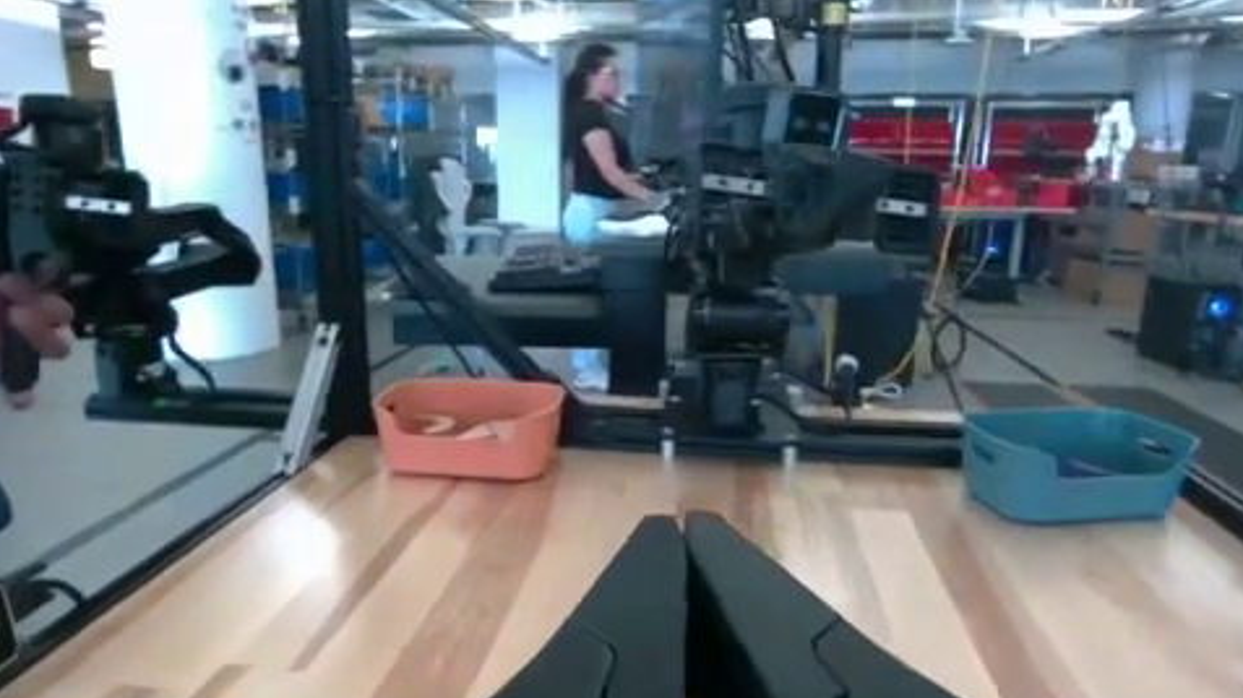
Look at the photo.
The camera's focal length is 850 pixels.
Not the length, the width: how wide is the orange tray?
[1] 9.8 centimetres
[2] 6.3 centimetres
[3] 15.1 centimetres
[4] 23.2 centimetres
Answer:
[3]
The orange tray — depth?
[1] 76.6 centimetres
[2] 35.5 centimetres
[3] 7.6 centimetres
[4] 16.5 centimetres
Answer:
[1]
